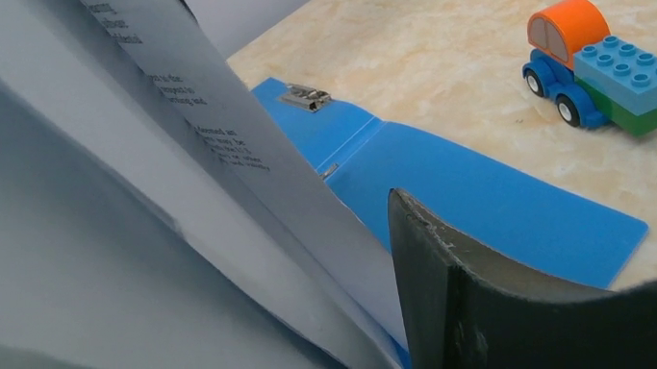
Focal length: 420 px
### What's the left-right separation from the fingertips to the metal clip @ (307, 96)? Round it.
2 cm left

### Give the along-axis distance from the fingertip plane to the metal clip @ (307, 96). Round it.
31 cm

